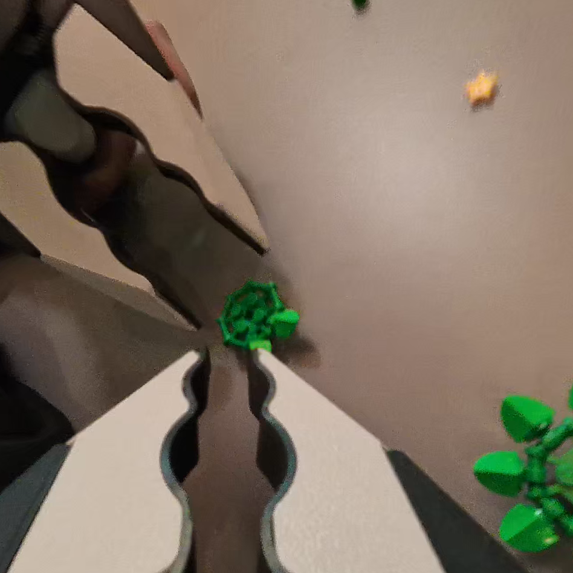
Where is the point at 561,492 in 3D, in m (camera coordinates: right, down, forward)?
(0.064, 0.049, 0.114)

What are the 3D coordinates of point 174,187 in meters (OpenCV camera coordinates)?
(-0.060, -0.047, 0.265)

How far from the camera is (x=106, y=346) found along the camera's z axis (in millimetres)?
240

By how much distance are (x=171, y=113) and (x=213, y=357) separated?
0.091 meters

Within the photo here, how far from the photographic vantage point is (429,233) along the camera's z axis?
18.4 cm

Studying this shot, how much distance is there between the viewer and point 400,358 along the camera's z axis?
167 mm

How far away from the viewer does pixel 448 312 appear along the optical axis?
0.168 metres

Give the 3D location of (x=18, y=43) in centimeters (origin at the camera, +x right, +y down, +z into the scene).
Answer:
(-9.4, -8.0, 18.1)

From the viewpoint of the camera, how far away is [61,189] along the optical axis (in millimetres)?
191

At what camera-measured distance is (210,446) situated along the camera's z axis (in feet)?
0.608

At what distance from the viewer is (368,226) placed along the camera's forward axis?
7.76 inches

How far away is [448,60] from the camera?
0.213m

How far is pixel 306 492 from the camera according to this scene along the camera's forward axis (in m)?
0.079
